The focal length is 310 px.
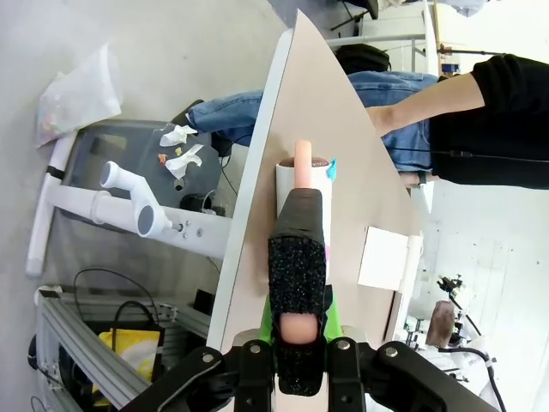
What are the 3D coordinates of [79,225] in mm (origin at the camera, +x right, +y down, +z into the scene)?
(-636, 47, 877)

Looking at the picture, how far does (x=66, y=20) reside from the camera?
70.4 cm

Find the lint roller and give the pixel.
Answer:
[302,184]

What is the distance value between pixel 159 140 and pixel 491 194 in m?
3.937

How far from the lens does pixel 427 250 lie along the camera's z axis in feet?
11.955

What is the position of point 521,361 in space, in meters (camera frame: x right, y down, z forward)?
(2.906, 1.773, 2.496)

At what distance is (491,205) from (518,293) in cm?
114.5

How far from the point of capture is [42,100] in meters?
0.682

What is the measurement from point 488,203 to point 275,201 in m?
4.012

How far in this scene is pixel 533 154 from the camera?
1.802ft

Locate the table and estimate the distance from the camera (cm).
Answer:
[344,129], 38.2 cm

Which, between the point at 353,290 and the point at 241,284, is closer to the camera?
the point at 241,284

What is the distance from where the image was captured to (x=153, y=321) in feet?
3.093

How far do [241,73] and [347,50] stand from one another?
102.4 cm

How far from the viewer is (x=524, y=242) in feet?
9.420

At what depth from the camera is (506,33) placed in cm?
235.9

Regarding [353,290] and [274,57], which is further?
[353,290]

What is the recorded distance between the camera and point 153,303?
1.003 metres

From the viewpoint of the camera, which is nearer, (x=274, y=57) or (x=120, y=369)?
(x=274, y=57)
